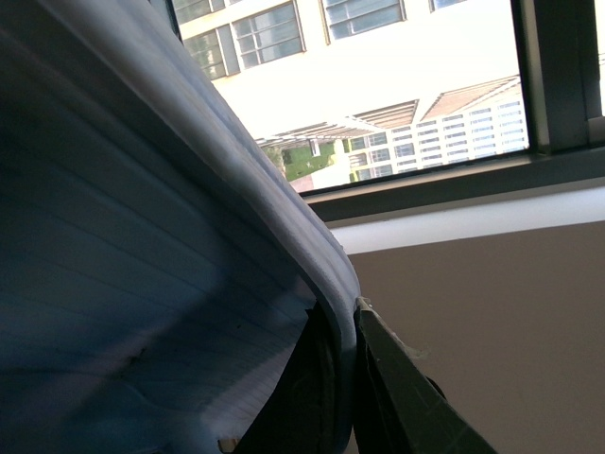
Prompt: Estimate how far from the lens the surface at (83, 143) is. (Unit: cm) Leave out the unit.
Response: 6.6

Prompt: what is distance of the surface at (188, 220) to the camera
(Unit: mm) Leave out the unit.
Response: 79

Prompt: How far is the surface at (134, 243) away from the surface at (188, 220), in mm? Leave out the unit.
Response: 13

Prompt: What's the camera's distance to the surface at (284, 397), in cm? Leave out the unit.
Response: 6.5

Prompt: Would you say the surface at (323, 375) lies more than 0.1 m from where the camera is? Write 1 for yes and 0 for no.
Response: 0

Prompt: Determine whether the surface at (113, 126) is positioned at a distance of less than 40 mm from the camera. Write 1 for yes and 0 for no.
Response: 0

